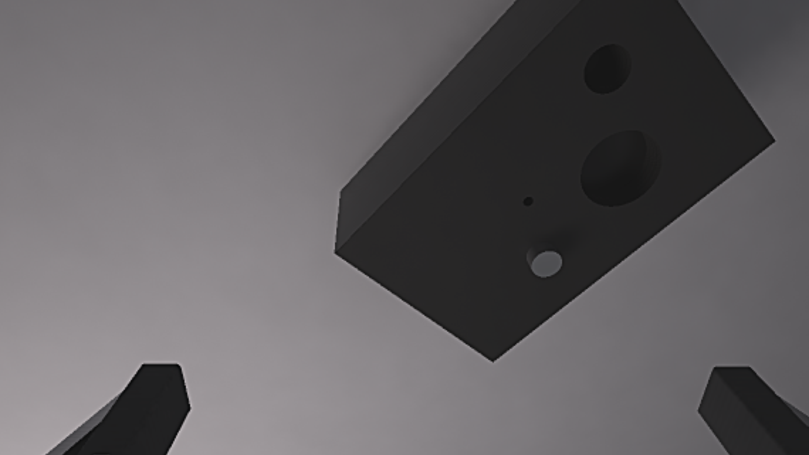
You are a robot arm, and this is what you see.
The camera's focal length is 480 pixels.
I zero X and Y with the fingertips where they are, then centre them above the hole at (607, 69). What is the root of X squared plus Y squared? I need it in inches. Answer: 3.5 inches
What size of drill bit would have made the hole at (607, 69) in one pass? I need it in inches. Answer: 0.7 inches
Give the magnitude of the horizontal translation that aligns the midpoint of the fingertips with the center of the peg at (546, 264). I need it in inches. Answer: 3.0 inches
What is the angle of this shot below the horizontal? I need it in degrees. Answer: 60°
